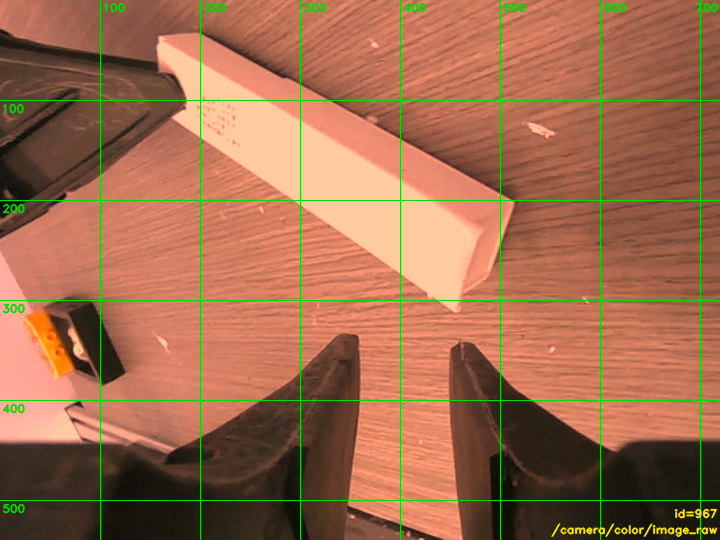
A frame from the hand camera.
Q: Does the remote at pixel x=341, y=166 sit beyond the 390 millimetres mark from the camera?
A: No.
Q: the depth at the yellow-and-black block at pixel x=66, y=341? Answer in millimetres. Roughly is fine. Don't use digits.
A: Five hundred thirty-two millimetres.
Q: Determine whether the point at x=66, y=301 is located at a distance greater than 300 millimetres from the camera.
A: Yes.
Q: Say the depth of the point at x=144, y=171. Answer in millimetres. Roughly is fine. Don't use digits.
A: Three hundred thirty millimetres.
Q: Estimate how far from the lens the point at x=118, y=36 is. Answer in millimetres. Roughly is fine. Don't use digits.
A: Two hundred ninety-three millimetres.
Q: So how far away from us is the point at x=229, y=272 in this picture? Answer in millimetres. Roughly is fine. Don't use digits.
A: Three hundred nine millimetres.
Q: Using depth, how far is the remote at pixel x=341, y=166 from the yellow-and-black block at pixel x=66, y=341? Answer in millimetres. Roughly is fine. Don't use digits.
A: Four hundred forty-four millimetres.
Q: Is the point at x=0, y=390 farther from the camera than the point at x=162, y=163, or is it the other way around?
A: The point at x=0, y=390.
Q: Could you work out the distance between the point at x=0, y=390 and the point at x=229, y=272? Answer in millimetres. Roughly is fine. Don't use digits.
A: Five hundred fifty-two millimetres.
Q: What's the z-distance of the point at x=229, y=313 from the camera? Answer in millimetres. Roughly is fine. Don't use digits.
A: Three hundred twenty-nine millimetres.
